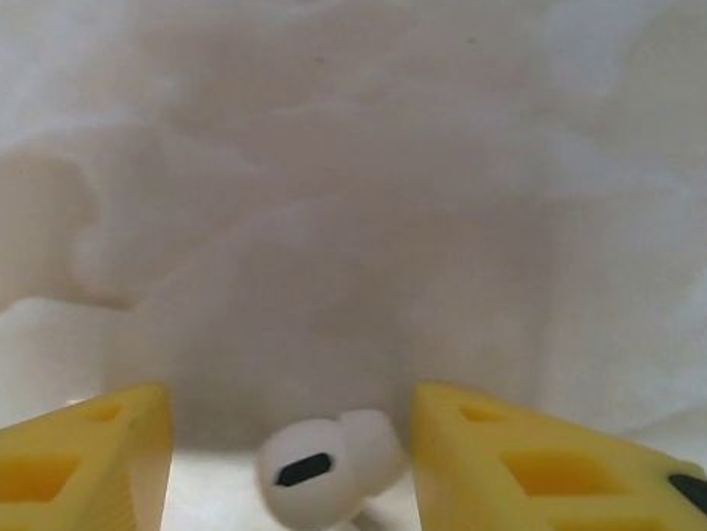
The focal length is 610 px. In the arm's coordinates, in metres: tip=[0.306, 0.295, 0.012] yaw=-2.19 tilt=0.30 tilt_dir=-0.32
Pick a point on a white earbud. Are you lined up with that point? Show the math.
White earbud: pixel (321, 471)
Where the gripper would land: (291, 412)
Error right in the picture ≈ 0.005 m
Error up in the picture ≈ -0.005 m
Picture right, in the arm's axes = (cos(yaw), sin(yaw)) = (cos(-2.19), sin(-2.19)) = (-0.580, -0.814)
Picture up, in the arm's axes = (-sin(yaw), cos(yaw)) = (0.814, -0.580)
Move = error right * picture right + error up * picture up = 0.005 * (-0.580, -0.814) + (-0.005) * (0.814, -0.580) = (-0.007, -0.001) m
New position = tip + move = (0.306, 0.295) + (-0.007, -0.001) = (0.299, 0.294) m
Length of the move = sqrt((-0.007)^2 + (-0.001)^2) = 0.007 m
Lined up (within 0.02 m)? 0.007 < 0.02, so yes
